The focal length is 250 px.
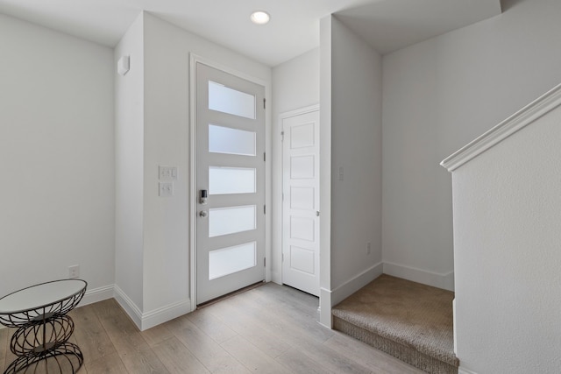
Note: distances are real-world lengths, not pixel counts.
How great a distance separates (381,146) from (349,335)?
1.95m

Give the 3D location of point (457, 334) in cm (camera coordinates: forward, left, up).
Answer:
(154, -107, -90)

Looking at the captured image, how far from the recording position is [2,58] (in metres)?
2.12

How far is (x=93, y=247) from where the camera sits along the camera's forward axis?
258cm

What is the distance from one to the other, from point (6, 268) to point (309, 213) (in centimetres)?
275

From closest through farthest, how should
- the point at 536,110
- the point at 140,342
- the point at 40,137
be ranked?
1. the point at 536,110
2. the point at 140,342
3. the point at 40,137

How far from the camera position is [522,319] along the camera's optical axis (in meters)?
1.32

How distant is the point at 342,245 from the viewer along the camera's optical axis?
2.29m

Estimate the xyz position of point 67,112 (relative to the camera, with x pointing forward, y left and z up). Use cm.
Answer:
(242, 203, 71)

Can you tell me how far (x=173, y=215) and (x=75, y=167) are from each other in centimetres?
114

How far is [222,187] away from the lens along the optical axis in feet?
8.79

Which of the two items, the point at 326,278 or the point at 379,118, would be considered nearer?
the point at 326,278

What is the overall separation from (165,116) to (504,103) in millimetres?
2930

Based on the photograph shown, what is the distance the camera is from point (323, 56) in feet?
7.18

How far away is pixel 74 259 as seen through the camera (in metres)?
2.48

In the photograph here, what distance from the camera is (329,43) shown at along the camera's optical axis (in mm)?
2152

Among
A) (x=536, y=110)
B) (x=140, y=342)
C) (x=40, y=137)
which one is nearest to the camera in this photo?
(x=536, y=110)

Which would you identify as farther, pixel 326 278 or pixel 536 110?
pixel 326 278

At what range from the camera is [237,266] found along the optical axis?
111 inches

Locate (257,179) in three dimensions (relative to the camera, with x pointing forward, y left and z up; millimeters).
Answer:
(3000, 275, 93)

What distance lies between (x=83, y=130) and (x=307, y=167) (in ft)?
7.52

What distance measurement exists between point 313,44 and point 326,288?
2.39m

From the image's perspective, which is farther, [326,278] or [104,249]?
[104,249]
